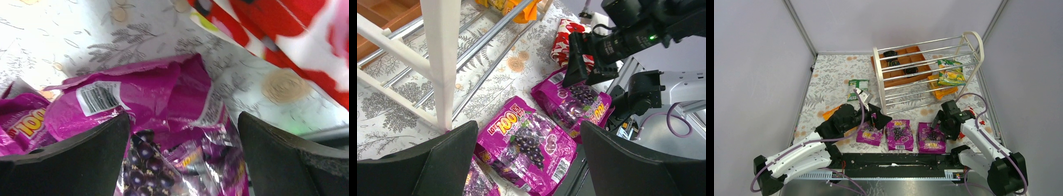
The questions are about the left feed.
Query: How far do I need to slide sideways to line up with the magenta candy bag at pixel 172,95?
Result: Left 7mm
